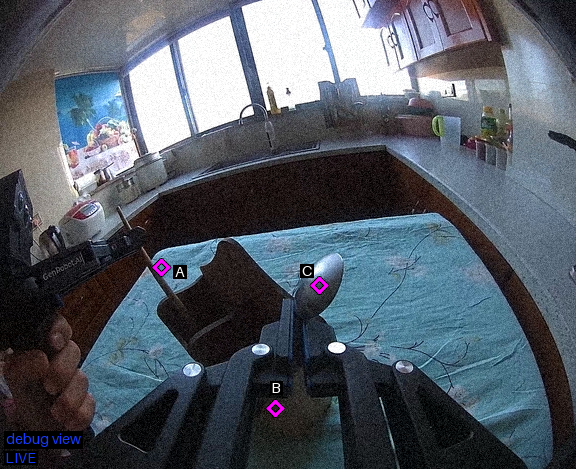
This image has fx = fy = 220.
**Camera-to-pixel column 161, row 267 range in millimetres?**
511 millimeters

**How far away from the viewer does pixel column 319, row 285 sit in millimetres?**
101 millimeters

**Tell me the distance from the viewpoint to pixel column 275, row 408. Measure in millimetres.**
112 millimeters

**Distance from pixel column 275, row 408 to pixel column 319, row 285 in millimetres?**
86 millimeters

